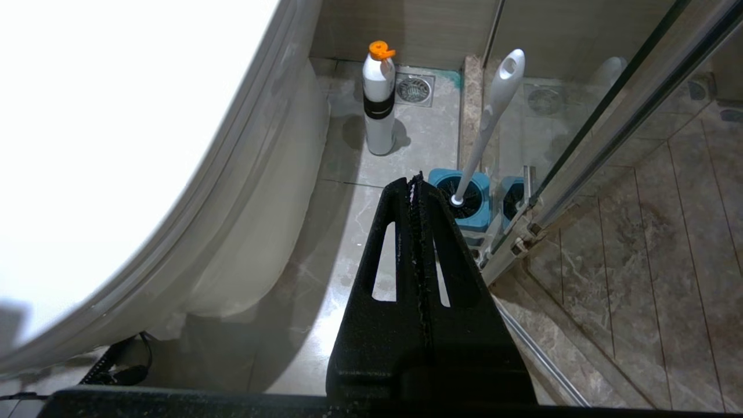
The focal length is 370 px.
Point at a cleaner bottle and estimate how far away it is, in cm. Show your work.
Location: (378, 64)
Edge pixels: (363, 97), (394, 97)
Apparent size = 394 - 363 = 31 px
Real size ≈ 5.6 cm
Distance = focal length * real size / apparent size = 370 * 5.6 / 31 = 66.8 cm
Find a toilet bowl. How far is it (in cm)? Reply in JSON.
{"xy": [163, 103], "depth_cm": 35.6}
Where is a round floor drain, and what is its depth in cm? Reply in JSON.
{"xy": [414, 89], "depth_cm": 89.3}
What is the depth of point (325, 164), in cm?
80.8
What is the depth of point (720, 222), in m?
0.723
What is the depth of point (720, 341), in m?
0.621
